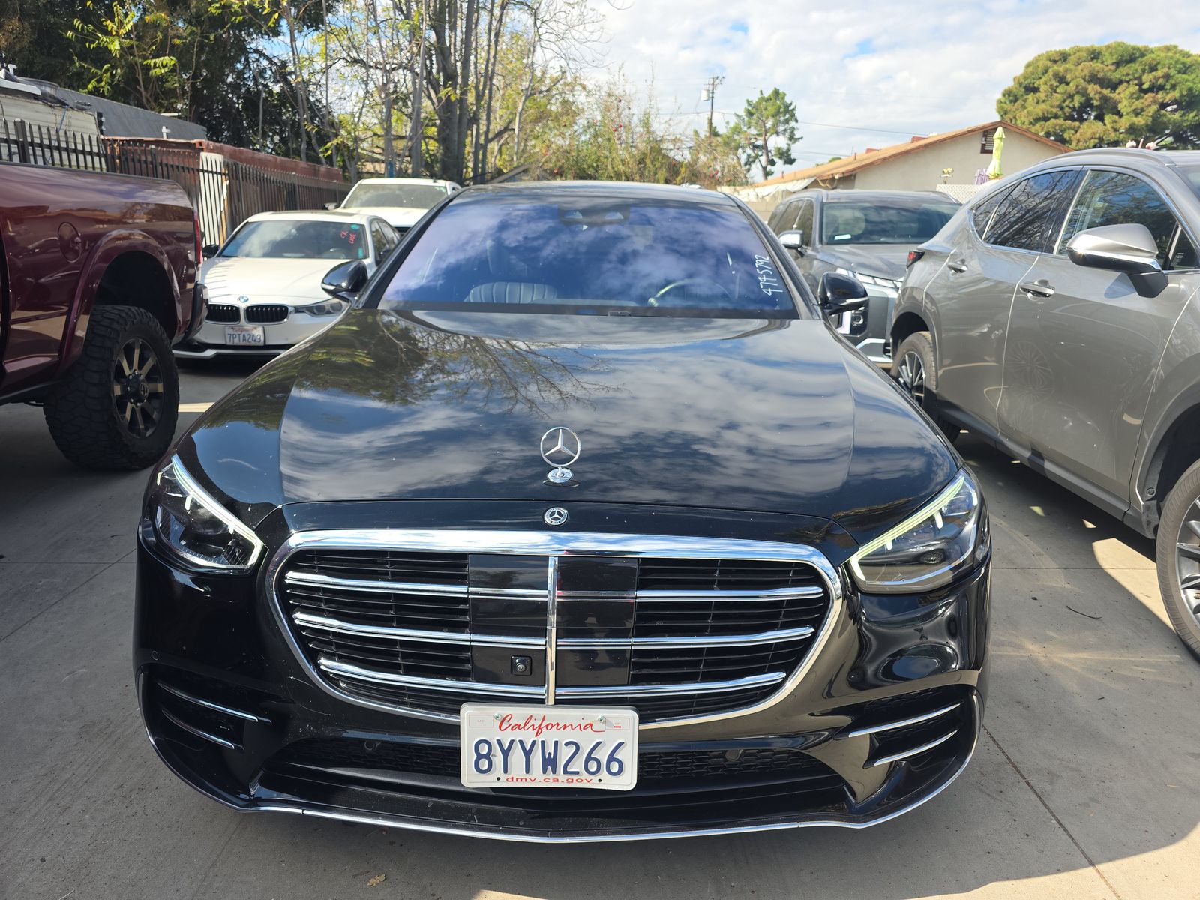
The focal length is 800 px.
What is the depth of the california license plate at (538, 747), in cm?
139.1
